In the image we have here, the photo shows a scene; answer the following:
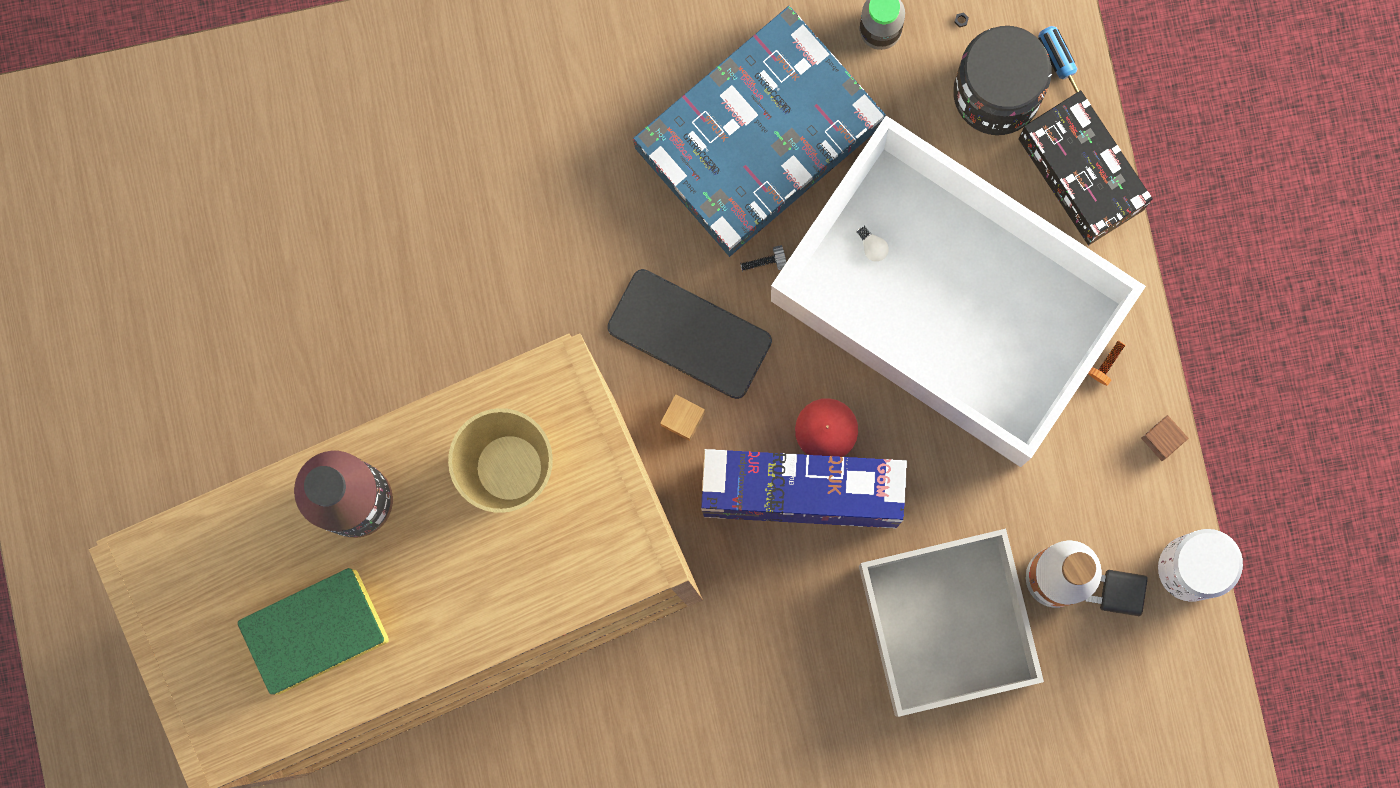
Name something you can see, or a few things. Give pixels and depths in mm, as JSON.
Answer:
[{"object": "bulb", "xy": [873, 245], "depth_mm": 3006}, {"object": "bottle", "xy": [882, 23], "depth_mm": 2962}]

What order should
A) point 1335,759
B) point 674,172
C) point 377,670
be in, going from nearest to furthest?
1. point 377,670
2. point 674,172
3. point 1335,759

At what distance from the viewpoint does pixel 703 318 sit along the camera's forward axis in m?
3.021

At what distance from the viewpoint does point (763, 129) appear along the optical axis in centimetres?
298.5

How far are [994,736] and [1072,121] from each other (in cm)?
61.2

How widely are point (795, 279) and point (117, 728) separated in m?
0.812

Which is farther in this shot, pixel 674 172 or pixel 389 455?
pixel 674 172

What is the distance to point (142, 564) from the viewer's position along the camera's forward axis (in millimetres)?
2445

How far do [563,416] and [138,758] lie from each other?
78.8 cm

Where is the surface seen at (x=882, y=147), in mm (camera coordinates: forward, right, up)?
(3006, 182, 246)

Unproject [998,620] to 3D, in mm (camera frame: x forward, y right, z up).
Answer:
(2991, 296, -225)

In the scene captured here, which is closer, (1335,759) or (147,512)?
(147,512)

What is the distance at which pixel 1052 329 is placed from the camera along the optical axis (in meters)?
3.018

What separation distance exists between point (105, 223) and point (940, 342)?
853mm

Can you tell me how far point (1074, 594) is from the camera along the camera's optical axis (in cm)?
283.5

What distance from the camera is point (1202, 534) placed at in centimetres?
287.6

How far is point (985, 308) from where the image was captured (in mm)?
3022

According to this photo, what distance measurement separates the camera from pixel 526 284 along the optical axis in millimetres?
3037
